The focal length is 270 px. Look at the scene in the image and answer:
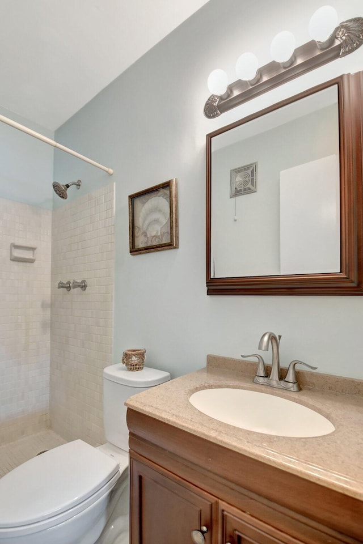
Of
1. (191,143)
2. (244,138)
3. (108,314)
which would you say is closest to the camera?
(244,138)

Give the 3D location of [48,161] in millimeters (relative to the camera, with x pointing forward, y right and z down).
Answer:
(2525, -1225, -1016)

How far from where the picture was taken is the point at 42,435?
230 centimetres

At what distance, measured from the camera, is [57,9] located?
4.80 feet

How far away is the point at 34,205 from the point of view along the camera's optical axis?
2414 mm

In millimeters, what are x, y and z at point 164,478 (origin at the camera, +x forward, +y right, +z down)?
(810, -49, 611)

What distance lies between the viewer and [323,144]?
3.28 feet

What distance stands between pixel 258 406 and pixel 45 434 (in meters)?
2.14

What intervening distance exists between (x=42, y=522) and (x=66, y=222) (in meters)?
1.96

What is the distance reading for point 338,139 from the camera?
0.97m

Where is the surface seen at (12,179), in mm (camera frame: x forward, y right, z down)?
(2262, -1392, -760)

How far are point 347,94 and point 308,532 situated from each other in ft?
4.11

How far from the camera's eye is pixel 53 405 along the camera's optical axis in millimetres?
2365

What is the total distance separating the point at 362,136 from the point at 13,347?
8.51ft

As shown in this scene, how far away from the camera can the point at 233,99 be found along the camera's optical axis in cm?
125

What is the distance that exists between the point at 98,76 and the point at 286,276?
190cm

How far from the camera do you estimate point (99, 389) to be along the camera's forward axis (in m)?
1.92

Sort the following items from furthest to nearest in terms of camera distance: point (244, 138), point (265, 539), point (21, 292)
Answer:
point (21, 292) > point (244, 138) > point (265, 539)

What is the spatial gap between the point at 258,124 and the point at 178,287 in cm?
84

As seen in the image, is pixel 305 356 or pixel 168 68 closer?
pixel 305 356

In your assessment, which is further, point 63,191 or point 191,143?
point 63,191

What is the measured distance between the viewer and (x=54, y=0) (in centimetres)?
141
